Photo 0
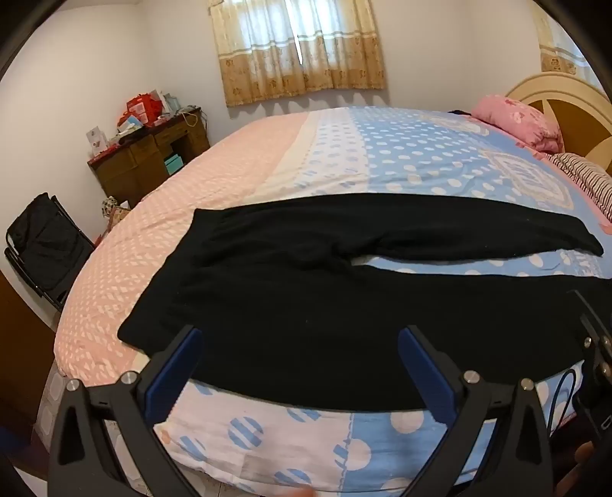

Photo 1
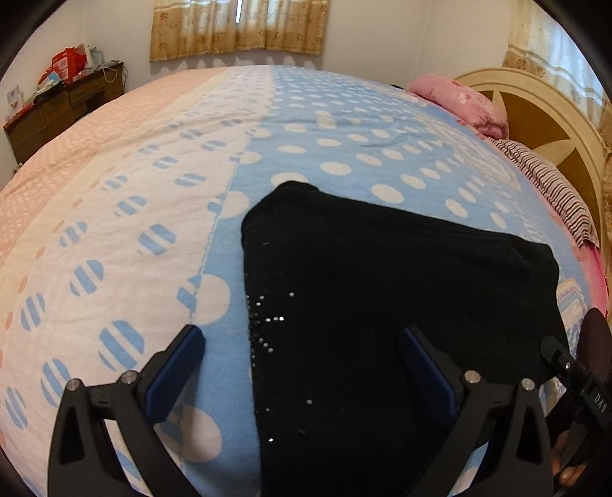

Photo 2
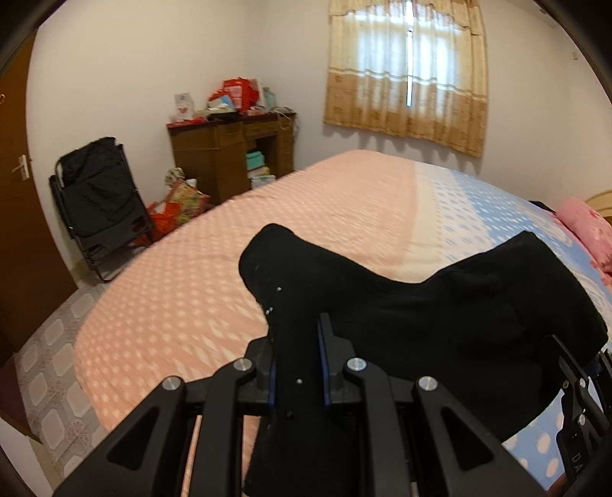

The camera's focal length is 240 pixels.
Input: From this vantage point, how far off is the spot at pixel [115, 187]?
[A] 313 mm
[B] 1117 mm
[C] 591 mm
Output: B
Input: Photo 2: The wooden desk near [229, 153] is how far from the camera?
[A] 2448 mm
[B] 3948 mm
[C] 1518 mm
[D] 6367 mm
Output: C
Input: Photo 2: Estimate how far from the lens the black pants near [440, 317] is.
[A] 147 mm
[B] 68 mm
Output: A
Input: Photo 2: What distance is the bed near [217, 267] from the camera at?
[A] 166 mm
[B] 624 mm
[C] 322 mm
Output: C
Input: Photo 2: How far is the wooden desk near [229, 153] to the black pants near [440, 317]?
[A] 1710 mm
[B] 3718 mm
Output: A
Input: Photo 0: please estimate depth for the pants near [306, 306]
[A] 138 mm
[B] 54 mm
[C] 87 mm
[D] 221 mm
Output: D
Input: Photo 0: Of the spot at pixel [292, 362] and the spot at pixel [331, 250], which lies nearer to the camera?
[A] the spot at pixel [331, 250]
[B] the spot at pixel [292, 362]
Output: B
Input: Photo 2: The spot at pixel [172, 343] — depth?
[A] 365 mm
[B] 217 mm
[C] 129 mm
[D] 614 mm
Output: B
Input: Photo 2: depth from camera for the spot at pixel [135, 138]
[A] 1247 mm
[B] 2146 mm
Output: A
